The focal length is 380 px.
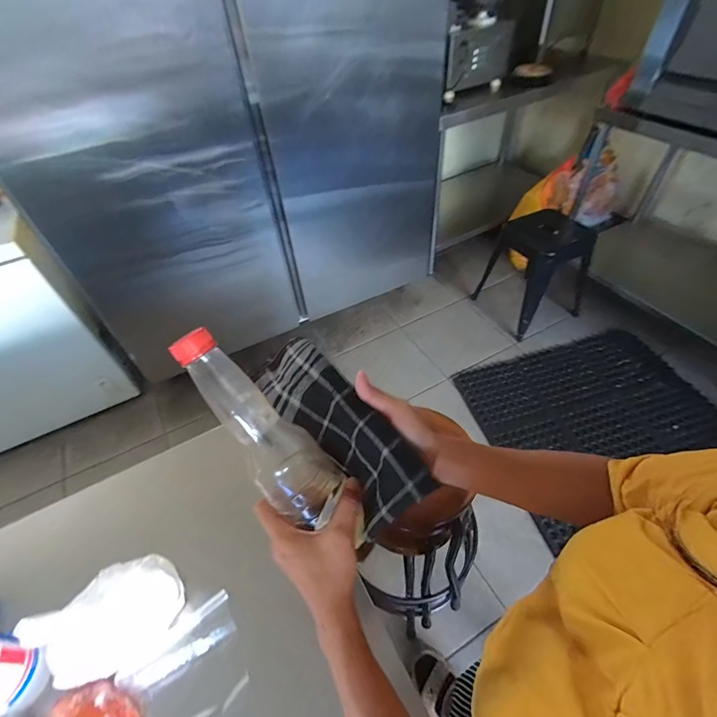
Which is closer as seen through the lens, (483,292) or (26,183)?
(26,183)

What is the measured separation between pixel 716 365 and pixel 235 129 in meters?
2.098

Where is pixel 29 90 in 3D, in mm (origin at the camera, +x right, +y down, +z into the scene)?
(-845, -689, 974)

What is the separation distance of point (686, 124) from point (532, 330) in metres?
0.855

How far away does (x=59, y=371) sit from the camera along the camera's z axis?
4.995 feet

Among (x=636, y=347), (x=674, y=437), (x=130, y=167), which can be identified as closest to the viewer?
(x=130, y=167)

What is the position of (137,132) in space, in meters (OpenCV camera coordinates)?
(-0.673, -0.687, 1.155)

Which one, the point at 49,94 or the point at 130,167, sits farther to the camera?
the point at 130,167

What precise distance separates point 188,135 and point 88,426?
1.247m

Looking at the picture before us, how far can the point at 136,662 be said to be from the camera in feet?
1.415

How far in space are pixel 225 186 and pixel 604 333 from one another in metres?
1.717

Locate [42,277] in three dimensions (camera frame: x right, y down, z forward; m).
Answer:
(-1.044, -0.270, 1.255)

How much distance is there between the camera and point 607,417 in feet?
4.857

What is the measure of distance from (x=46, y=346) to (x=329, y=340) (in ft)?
3.687

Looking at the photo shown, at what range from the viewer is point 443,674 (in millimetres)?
980

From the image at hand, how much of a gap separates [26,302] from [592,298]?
226.5 centimetres

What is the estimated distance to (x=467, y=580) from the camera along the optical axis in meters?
1.141

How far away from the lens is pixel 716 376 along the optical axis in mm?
1568

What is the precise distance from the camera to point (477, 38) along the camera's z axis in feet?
5.163

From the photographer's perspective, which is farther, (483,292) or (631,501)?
(483,292)

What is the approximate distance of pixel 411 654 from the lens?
3.519 ft

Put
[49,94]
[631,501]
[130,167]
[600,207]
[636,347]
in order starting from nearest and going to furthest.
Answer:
[631,501], [49,94], [130,167], [636,347], [600,207]

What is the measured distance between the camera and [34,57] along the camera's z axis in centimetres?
93.6
